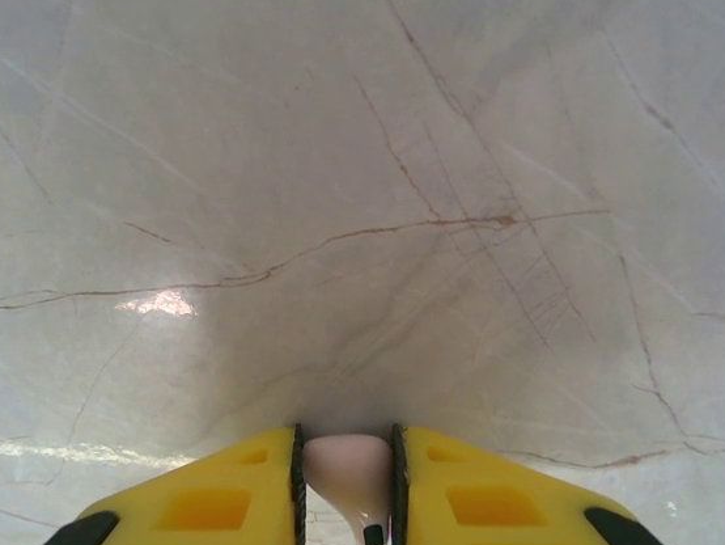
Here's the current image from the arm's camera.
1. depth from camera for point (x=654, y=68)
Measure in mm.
66
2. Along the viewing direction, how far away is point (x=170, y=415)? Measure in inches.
3.5
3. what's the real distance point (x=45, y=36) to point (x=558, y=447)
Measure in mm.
102
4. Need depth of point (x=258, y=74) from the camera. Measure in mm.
65
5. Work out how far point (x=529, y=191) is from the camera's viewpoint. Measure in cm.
7.3
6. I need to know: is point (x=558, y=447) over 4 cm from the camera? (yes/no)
yes
